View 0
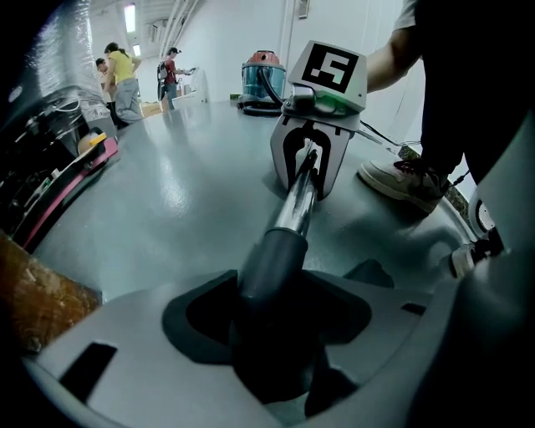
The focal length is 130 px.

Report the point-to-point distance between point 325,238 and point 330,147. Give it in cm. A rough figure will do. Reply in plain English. It's about 12 centimeters.
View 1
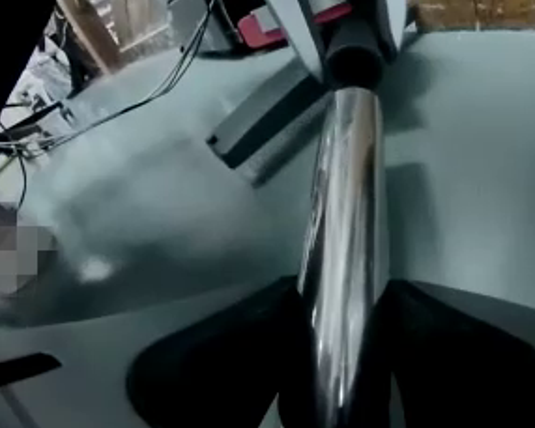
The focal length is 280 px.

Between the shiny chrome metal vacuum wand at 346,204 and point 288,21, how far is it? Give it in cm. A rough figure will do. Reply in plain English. Around 14 centimeters, point to point.
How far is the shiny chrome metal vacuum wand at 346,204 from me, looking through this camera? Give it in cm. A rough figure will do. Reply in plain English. Maybe 11 centimeters.
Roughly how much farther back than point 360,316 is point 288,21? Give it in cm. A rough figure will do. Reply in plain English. Approximately 7 centimeters.
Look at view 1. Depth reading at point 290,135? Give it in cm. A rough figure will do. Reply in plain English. Around 26 centimeters.
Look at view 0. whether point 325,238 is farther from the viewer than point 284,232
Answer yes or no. Yes
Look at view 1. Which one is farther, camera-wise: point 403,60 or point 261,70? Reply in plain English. Point 261,70 is more distant.
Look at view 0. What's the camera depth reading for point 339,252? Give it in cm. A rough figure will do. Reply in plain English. Approximately 14 centimeters.
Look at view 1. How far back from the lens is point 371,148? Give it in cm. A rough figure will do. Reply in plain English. That's 11 centimeters.
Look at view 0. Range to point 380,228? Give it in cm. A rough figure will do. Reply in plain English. 17 centimeters, roughly.
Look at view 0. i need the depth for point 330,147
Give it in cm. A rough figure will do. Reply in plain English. Its depth is about 14 centimeters.
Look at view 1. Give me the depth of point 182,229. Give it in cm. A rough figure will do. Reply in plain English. 25 centimeters, roughly.
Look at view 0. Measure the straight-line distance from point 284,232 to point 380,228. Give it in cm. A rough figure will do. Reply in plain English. That's roughly 19 centimeters.
